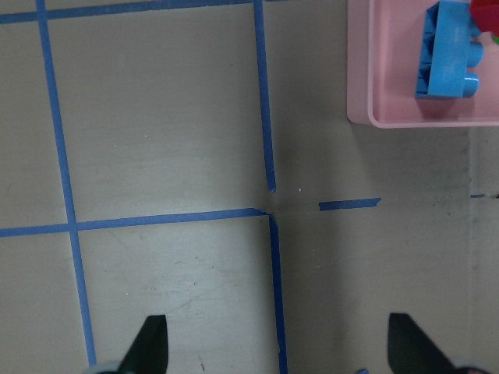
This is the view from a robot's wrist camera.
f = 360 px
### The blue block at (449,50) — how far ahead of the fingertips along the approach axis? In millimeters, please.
236

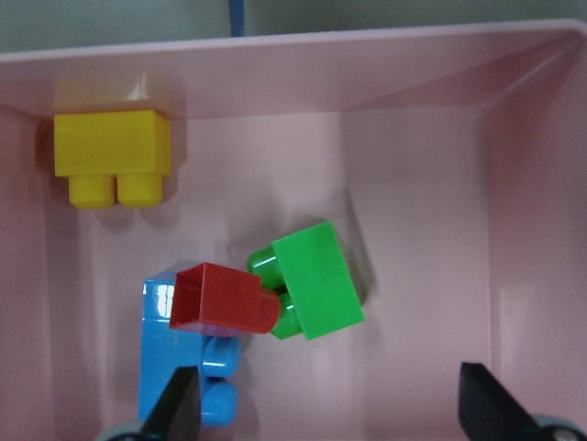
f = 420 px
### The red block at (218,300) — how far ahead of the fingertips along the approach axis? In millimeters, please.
51

